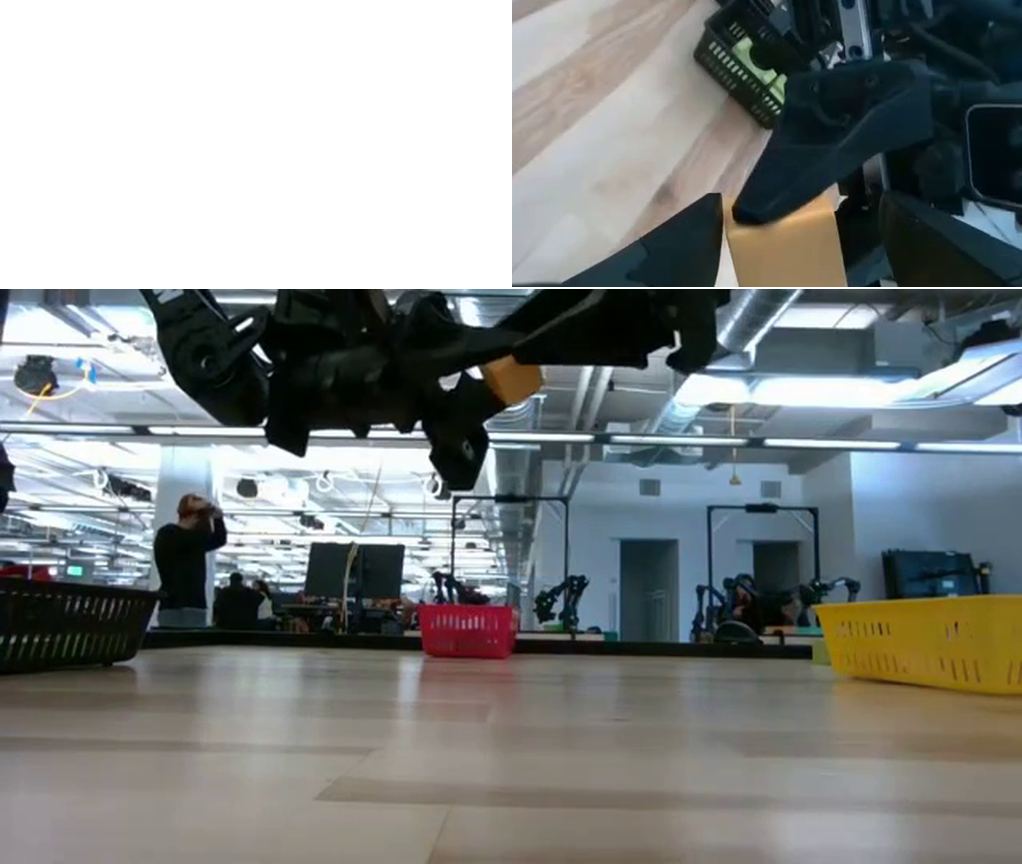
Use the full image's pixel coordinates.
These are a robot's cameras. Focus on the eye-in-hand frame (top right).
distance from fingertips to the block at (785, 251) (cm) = 1.4
